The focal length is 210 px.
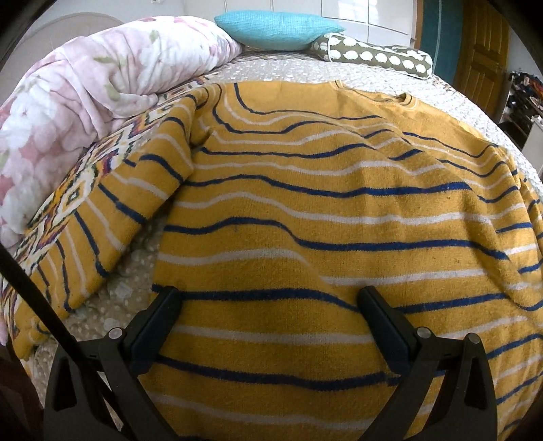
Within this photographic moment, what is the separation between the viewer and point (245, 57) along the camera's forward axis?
0.620 meters

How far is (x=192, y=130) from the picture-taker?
0.181m

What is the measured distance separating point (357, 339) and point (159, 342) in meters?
0.092

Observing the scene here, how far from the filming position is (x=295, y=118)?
19.7 centimetres

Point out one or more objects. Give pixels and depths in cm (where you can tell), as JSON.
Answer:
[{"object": "yellow sweater", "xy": [339, 217], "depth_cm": 12.7}, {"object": "teal pillow", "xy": [275, 29]}, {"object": "pink flowery blanket", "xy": [95, 88]}]

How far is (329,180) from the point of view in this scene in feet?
0.473

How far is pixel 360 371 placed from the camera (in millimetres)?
73

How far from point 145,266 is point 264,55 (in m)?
0.861

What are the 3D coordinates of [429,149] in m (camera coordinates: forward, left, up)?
(0.168, -0.176, 0.087)

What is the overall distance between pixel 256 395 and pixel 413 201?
0.145 meters

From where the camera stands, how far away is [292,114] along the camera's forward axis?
20.6 cm

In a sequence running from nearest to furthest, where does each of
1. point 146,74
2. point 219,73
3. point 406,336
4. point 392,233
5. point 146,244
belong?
point 406,336 → point 392,233 → point 146,244 → point 146,74 → point 219,73

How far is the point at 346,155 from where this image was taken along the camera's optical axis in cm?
14.9

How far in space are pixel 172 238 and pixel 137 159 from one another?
0.428ft

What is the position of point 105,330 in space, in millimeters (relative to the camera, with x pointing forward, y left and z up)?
(91, 107, -67)

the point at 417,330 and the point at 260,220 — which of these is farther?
the point at 260,220

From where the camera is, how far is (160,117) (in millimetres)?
290

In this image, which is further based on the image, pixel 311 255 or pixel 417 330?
pixel 311 255
